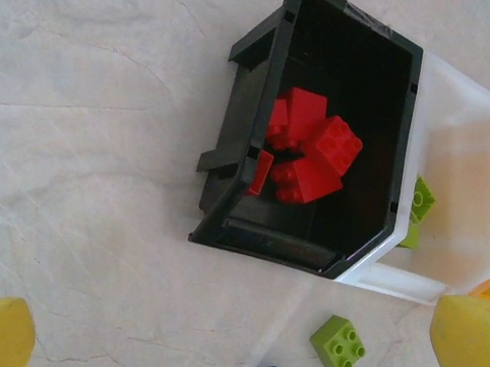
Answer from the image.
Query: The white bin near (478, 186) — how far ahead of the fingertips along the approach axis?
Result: 22.9 cm
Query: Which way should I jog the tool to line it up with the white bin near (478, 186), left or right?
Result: right
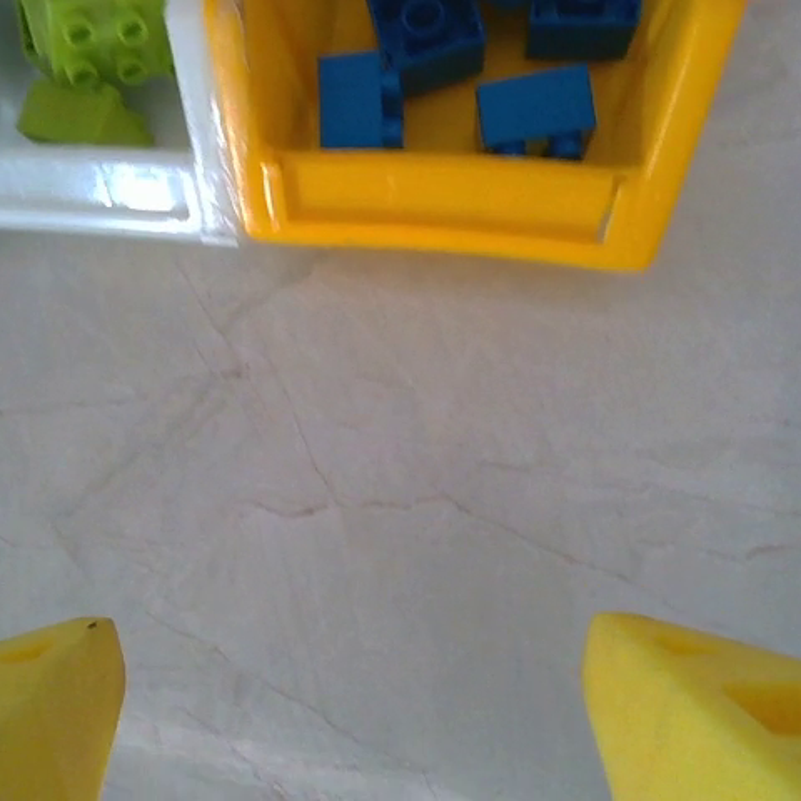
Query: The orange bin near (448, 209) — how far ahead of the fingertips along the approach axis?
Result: 12.1 cm
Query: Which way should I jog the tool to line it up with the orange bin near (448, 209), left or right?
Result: right
